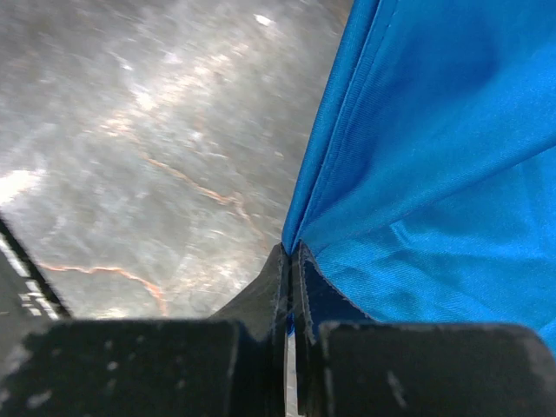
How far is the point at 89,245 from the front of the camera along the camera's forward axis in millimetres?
195

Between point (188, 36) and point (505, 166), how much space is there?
0.144 m

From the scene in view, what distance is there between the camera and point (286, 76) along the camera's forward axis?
16.7 centimetres

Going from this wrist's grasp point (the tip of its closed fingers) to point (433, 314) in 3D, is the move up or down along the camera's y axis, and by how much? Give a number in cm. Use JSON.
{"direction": "down", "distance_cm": 3.3}

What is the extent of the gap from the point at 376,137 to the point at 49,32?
0.498 ft

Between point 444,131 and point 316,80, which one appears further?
point 316,80

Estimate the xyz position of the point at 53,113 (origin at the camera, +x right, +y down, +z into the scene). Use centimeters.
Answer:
(-10.5, -4.5, 18.0)

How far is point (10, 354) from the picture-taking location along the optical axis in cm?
21.4

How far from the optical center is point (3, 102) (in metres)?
0.181

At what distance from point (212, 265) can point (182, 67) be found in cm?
9.5

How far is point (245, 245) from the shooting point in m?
0.188

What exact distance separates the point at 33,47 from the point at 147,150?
0.218 ft

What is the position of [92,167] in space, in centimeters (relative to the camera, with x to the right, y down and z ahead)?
(-8.9, -2.0, 18.5)

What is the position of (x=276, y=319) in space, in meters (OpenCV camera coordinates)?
(0.000, 0.023, 0.077)

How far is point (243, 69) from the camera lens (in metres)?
0.168

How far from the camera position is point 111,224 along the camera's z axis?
0.191 m

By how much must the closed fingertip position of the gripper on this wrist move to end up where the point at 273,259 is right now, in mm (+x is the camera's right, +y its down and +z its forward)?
(-7, -1, -26)

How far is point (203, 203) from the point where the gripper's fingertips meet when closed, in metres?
0.058

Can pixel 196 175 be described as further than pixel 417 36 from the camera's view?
Yes

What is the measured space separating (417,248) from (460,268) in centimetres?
2.3

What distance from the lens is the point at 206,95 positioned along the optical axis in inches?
6.77

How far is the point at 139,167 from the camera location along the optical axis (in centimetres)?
18.3

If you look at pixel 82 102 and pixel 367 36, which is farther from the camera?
pixel 82 102

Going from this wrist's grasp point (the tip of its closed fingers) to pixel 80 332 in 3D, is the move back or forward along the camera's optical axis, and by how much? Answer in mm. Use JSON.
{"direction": "back", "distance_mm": 114}

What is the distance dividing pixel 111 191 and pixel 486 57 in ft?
0.572
